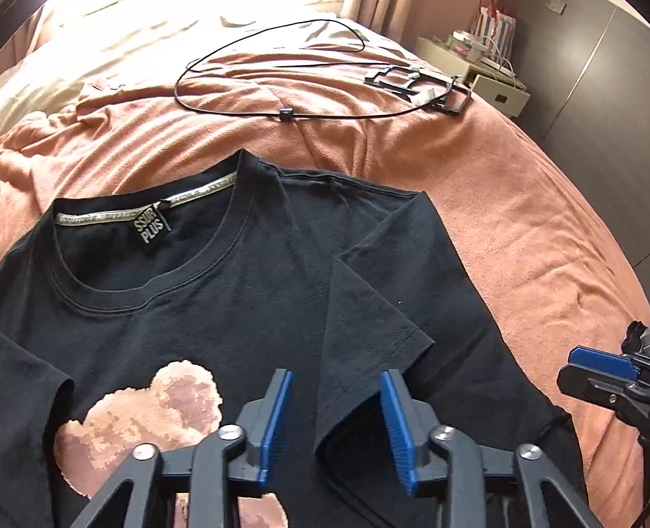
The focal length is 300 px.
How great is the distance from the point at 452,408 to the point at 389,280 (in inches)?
4.19

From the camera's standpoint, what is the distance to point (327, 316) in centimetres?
20.3

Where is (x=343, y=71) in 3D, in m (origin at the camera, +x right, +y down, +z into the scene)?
(0.025, -0.303, 0.388)

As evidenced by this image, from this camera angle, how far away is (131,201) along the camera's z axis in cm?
22.0

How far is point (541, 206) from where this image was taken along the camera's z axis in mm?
312

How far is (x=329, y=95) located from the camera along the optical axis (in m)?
0.323

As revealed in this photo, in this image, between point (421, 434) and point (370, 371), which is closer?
point (421, 434)

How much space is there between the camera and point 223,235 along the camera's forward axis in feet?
0.756

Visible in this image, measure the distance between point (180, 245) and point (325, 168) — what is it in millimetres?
155

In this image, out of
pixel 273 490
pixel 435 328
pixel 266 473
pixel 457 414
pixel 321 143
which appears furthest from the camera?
pixel 321 143

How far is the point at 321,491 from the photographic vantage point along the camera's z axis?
135 mm

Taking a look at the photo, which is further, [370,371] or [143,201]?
[143,201]

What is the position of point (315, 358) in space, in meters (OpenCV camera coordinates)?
(-0.006, 0.062, 0.186)

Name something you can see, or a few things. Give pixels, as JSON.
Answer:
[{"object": "thin black cable", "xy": [266, 29]}]

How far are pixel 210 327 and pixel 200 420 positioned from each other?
63 millimetres

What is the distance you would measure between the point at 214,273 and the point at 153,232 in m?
0.071

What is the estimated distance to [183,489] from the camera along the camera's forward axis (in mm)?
59

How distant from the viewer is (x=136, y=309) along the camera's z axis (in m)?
0.187
